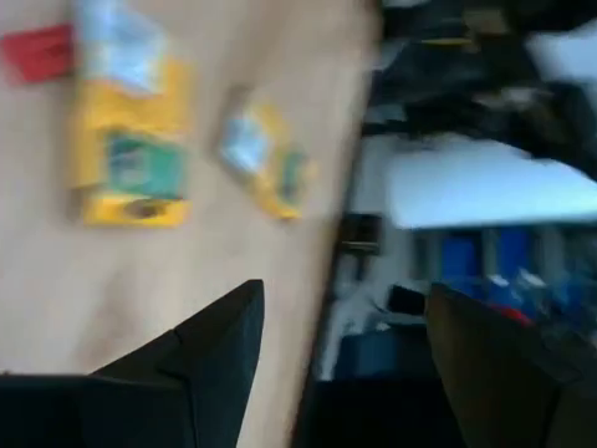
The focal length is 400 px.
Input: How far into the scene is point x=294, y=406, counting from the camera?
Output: 0.37 m
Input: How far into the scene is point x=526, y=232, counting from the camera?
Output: 3.87 m
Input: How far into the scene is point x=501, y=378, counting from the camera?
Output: 0.07 m
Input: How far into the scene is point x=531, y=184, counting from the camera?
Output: 3.24 m
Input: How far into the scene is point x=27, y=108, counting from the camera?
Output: 0.19 m
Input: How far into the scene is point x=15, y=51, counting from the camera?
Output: 0.18 m
